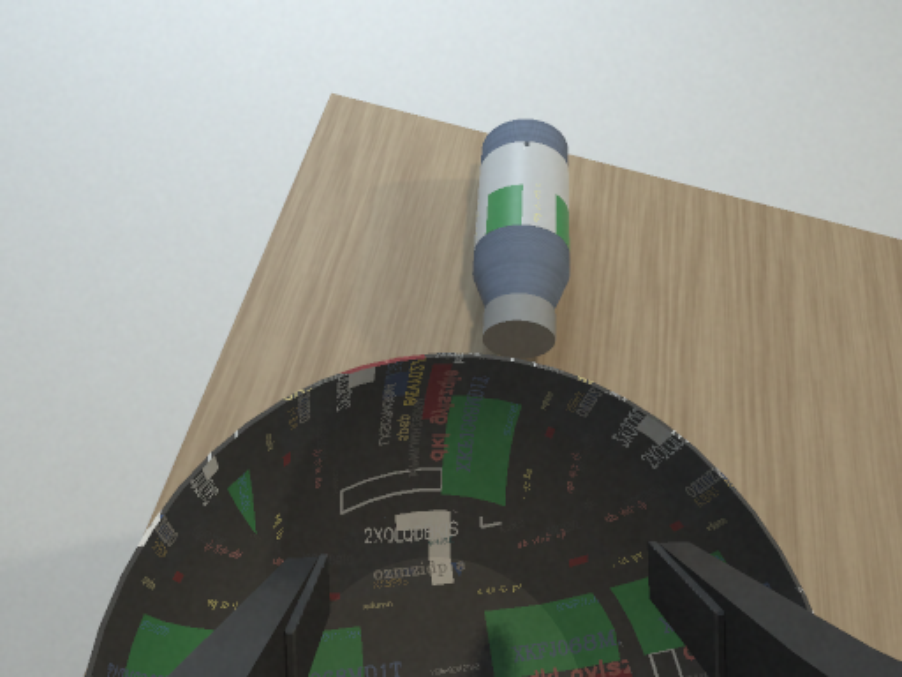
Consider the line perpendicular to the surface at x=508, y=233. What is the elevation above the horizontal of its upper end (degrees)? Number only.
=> 61
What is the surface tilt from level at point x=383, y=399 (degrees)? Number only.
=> 84
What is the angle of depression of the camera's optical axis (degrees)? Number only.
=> 58
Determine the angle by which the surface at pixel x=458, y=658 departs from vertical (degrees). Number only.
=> 90
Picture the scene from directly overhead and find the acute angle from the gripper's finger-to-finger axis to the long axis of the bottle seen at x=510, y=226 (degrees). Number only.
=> 83
